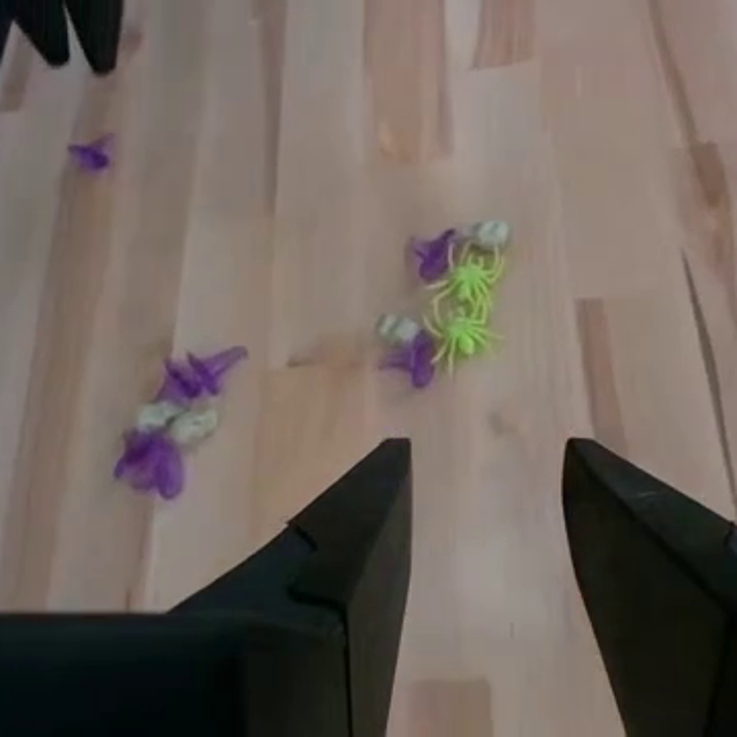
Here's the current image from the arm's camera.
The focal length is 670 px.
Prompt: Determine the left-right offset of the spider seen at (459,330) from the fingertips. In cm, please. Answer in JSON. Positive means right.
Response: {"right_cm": -0.3}

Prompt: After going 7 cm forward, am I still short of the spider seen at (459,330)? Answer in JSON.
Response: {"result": true}

